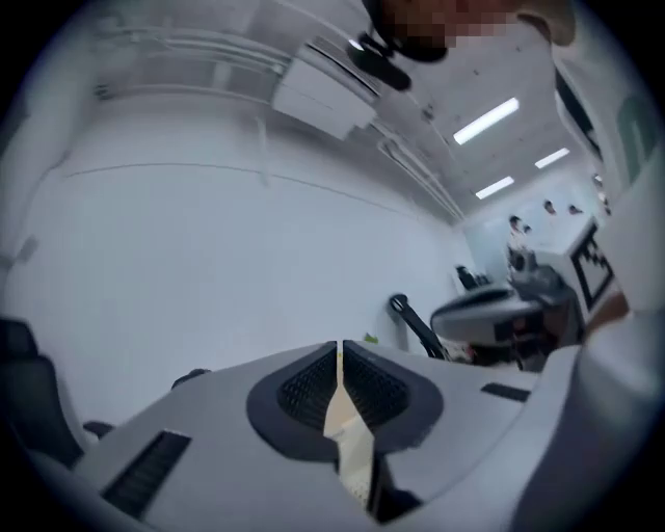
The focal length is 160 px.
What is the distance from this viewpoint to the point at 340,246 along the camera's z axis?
4.082 ft

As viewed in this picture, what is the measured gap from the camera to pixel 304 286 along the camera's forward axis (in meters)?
0.98

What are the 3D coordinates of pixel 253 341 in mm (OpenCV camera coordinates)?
(-429, 400, 724)

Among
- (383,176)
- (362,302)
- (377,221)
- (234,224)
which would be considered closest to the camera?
(234,224)

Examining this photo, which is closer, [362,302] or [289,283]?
[289,283]

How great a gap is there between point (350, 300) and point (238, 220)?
934 mm

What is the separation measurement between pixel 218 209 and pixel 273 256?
43.4cm

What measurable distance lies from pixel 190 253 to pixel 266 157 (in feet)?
2.92

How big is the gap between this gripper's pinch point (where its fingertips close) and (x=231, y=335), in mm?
826

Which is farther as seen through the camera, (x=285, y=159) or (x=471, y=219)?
(x=471, y=219)

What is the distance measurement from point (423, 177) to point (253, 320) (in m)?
3.05

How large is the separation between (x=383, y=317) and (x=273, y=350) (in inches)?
37.14

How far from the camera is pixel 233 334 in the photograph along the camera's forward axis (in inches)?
26.65

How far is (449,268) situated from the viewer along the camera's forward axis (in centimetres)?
280.2

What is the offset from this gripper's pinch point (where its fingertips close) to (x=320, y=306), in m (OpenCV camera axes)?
(-0.101, 0.214, 0.901)

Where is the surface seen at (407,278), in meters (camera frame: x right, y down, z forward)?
(0.854, 0.158, 1.733)

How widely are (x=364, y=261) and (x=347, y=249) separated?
197mm

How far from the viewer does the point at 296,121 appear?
1.34m

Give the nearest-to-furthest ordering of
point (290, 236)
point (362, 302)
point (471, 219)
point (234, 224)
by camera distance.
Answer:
1. point (234, 224)
2. point (290, 236)
3. point (362, 302)
4. point (471, 219)

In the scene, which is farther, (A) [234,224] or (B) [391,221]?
(B) [391,221]

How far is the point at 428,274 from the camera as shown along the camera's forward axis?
2.12m

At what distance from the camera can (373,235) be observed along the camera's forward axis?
1.55m

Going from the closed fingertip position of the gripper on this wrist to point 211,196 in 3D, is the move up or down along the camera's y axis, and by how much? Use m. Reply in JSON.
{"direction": "up", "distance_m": 0.460}

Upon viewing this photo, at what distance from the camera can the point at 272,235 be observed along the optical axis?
0.94 metres

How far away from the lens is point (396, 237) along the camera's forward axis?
5.972 feet

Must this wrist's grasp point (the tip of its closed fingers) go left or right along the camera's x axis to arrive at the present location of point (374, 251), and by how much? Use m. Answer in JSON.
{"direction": "right", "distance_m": 0.376}

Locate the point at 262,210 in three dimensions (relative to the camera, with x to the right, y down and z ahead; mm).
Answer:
(-467, -356, 930)
